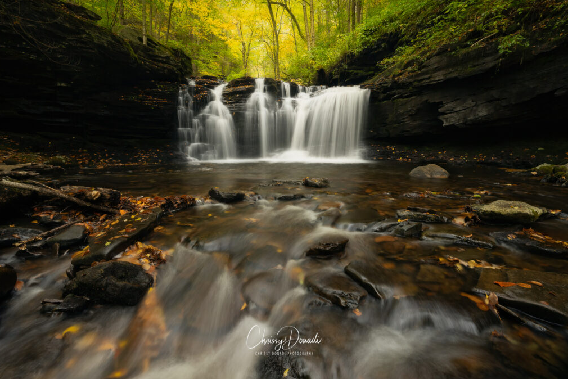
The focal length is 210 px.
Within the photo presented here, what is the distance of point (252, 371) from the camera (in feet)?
5.34

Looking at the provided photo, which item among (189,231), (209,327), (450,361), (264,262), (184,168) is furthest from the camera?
(184,168)

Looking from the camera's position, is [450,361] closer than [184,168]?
Yes

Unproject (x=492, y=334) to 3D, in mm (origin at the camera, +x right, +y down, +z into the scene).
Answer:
(1645, 1144, 1662)

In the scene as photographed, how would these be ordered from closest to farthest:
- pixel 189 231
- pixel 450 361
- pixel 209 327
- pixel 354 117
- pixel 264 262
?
1. pixel 450 361
2. pixel 209 327
3. pixel 264 262
4. pixel 189 231
5. pixel 354 117

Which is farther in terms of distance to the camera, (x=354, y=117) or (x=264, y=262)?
(x=354, y=117)

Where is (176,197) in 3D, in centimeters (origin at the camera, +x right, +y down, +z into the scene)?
(-236, 18, 462)

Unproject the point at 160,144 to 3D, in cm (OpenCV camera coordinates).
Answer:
(-748, -272, 1273)

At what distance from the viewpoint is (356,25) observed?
16.4 m

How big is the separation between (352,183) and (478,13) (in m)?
8.82

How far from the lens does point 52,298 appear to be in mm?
2065

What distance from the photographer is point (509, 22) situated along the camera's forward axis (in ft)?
24.8

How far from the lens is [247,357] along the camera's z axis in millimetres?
1726

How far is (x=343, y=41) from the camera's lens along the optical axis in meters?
14.5

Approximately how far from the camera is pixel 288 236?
342 cm

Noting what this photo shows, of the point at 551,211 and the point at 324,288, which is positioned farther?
the point at 551,211

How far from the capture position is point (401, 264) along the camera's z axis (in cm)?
254

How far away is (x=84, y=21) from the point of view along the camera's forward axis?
8528 mm

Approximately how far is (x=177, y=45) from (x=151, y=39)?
4578mm

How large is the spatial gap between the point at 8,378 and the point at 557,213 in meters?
7.38

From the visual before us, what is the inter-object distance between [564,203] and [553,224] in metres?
1.97

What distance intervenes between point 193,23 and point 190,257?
20.4 meters

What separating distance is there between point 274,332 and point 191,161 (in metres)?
12.4
